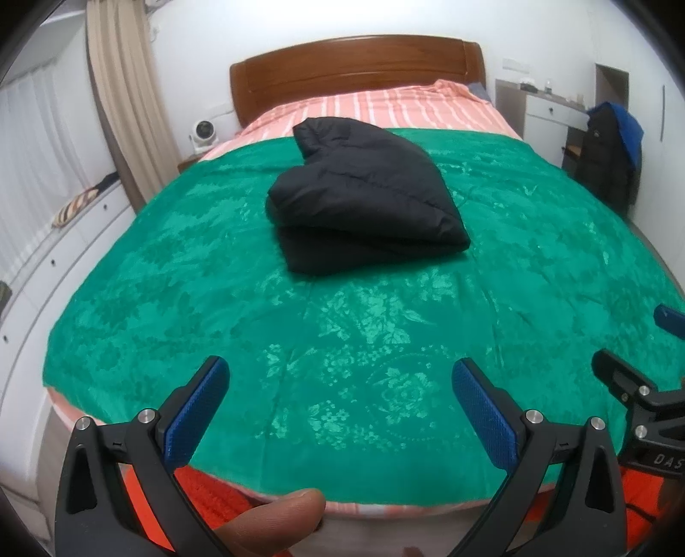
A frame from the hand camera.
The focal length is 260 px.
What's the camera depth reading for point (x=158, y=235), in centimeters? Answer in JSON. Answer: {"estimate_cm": 59.9}
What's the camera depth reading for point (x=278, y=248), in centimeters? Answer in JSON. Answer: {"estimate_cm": 45.5}
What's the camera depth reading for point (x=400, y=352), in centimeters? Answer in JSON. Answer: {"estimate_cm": 28.4}
